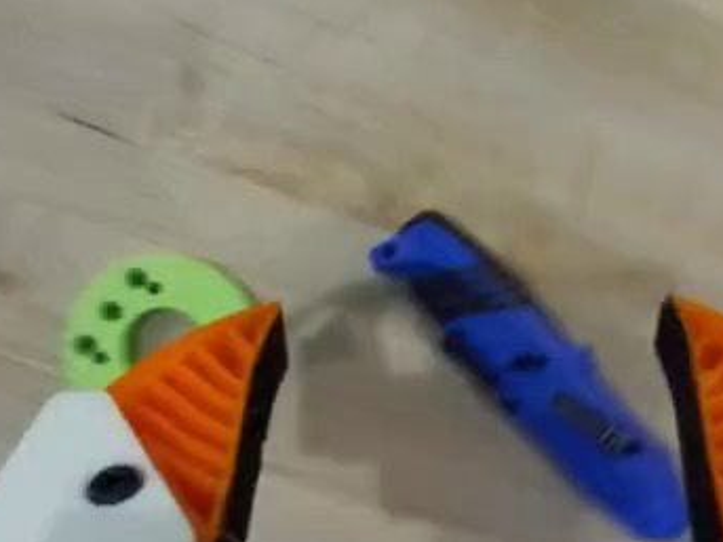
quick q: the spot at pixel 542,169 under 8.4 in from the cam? no
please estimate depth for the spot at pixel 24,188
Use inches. It's about 15.6 in away.
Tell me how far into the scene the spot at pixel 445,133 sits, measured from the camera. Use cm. Close to 40.8 cm.
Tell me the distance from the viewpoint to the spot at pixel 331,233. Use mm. It's 402 mm away.
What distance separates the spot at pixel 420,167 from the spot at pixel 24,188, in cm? ~19.4 cm
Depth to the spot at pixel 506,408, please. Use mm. Looks like 369 mm.
